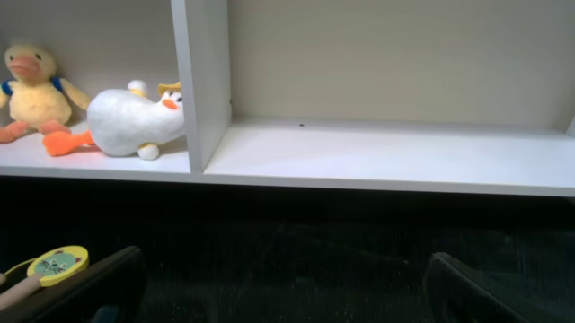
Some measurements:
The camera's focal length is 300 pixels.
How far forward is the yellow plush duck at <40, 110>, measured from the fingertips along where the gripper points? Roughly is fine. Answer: about 11 inches
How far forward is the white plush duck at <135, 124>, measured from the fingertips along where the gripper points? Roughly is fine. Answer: about 9 inches
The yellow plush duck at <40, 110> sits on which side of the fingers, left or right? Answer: left
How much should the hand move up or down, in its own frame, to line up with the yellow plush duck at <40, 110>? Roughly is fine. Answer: down by 2 inches
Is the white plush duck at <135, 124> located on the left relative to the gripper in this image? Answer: yep
